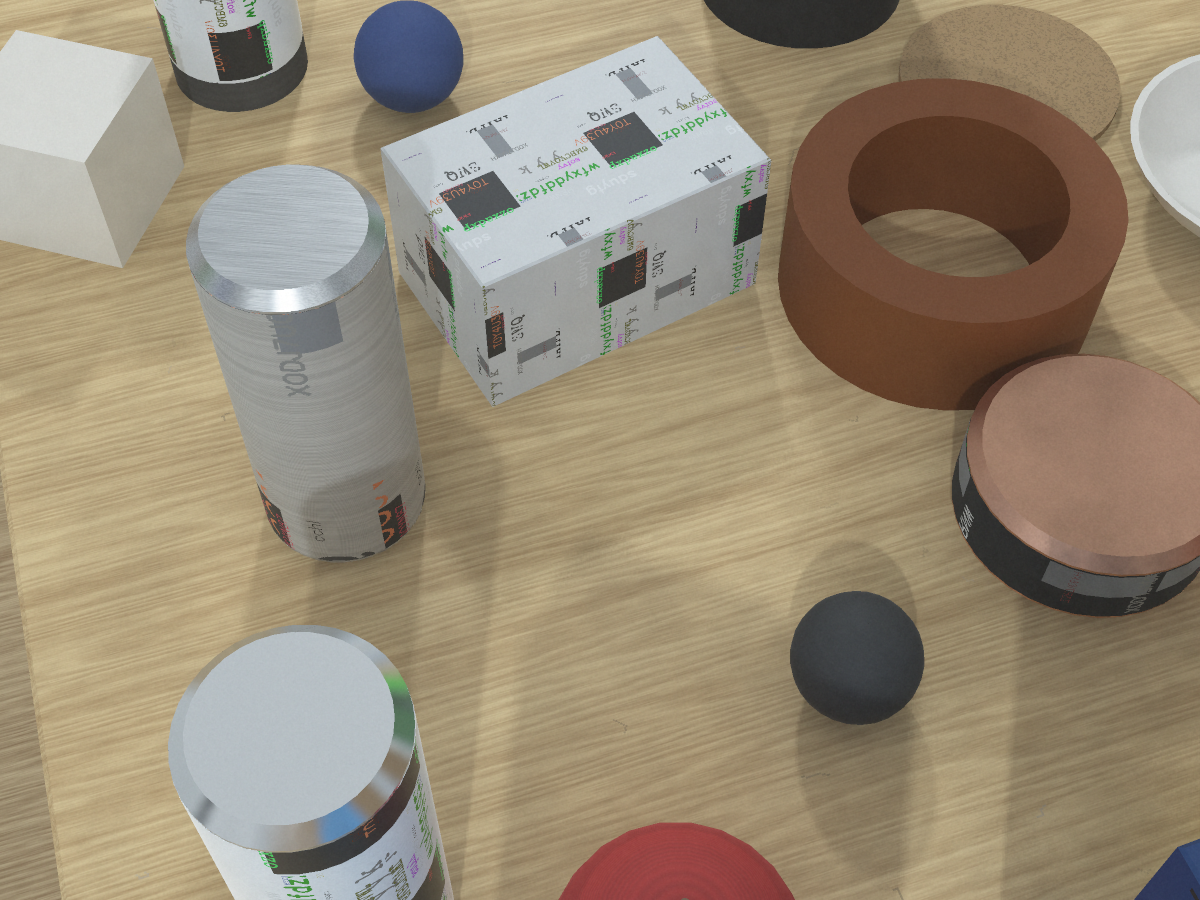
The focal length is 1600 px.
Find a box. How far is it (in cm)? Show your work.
Location: (576, 216)
Edge pixels: (411, 289), (745, 132)
Size in pixels = sqrt((745 - 411)^2 + (289 - 132)^2) = 369 px
Physical size ≈ 13.1 cm
Depth = focal length * physical size / size in pixels = 1600 * 13.1 / 369 = 56.8 cm
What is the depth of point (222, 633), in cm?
50.5
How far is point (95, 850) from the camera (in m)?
0.464
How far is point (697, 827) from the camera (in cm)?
41.7
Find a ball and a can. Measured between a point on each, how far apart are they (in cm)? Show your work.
Ball: pixel (857, 657), depth ≈ 45.9 cm
Can: pixel (1083, 485), depth ≈ 49.6 cm
Offset in the image plane ≈ 9.0 cm
Depth offset = 49.6 - 45.9 = 3.7 cm
Distance = sqrt(offset in the image plane^2 + depth offset^2) = sqrt(9.0^2 + 3.7^2) = 9.7 cm
